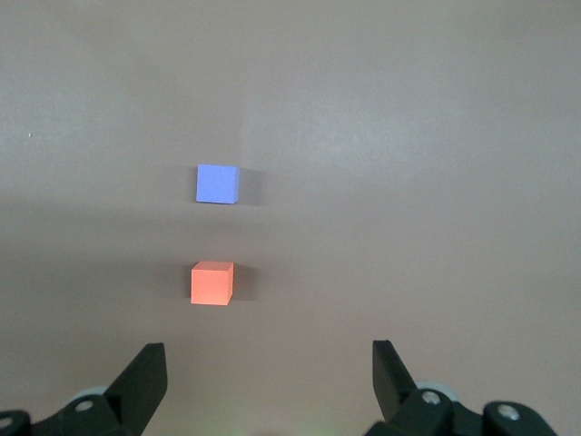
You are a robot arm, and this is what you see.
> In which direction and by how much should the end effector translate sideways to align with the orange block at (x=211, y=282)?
Around 12.3 centimeters left.
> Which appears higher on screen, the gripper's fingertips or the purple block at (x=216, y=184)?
The purple block at (x=216, y=184) is higher in the picture.
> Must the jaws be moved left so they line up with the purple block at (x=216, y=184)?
yes
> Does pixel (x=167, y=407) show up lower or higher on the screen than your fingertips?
Pixel (x=167, y=407) is lower in the image.
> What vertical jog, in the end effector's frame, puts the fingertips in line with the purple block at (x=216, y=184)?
Move 6.8 centimeters up.
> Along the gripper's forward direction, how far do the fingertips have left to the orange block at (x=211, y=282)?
About 42.2 centimeters.
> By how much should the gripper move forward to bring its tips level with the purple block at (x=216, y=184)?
That'd be 41.4 centimeters.
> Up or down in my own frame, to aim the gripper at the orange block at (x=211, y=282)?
It's down in the gripper's frame.
